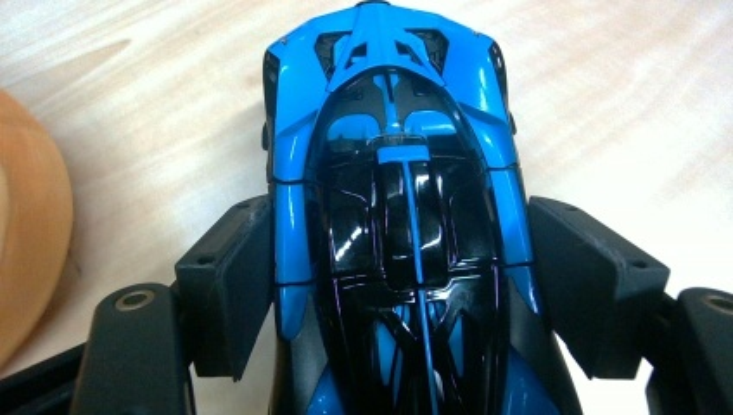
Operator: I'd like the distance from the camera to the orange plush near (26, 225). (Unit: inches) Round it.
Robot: 4 inches
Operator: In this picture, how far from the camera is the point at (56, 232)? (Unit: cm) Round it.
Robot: 13 centimeters
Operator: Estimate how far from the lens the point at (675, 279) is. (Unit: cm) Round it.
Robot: 15 centimeters
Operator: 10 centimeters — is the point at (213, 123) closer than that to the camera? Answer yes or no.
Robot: No
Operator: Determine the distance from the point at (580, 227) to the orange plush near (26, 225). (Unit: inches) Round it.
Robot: 6 inches
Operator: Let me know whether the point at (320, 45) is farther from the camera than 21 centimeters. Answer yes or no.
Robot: No
